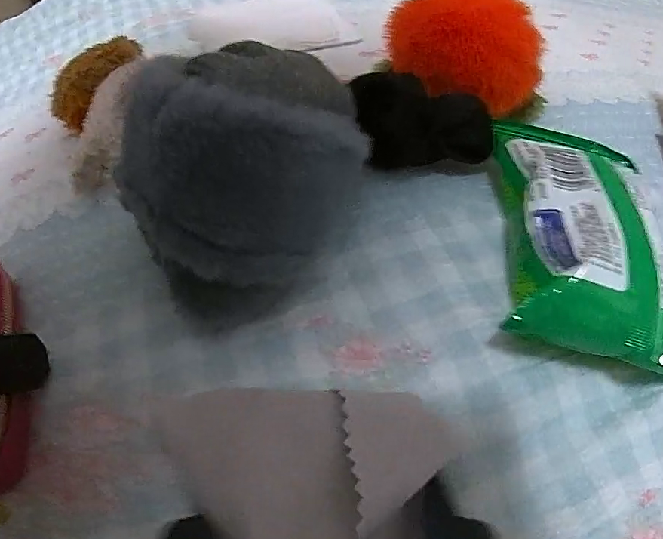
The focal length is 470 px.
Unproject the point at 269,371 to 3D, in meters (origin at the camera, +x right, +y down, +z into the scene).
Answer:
(-0.019, 0.030, 0.136)

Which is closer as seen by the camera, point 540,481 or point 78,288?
point 540,481

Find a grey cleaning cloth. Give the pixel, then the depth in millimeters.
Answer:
(301,452), 108 millimeters

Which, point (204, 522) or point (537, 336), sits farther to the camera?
point (537, 336)

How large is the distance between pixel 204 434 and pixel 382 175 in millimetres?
120

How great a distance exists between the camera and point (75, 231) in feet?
0.585

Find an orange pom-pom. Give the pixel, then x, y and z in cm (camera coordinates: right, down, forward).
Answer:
(464,41), at (5.2, -9.3, 16.4)

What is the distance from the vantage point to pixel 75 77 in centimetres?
20.2

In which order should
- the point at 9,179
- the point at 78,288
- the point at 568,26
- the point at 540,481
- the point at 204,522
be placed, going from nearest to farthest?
the point at 204,522
the point at 540,481
the point at 78,288
the point at 9,179
the point at 568,26

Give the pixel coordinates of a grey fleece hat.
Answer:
(233,180)

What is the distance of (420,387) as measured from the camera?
130mm

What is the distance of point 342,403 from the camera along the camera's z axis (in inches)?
4.65

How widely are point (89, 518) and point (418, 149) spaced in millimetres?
166

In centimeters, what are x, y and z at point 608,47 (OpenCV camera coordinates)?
(20.2, -17.7, 27.3)

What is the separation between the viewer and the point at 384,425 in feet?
0.375

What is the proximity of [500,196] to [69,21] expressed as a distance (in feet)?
1.446

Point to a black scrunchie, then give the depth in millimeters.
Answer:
[421,127], 164 millimeters

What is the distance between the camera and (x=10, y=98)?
28.0 centimetres

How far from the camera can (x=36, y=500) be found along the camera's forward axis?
0.366 ft

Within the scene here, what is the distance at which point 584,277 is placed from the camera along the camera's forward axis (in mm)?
127

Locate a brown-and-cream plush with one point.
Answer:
[94,98]

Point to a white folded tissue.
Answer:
(270,23)

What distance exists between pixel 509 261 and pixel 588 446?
0.066 metres
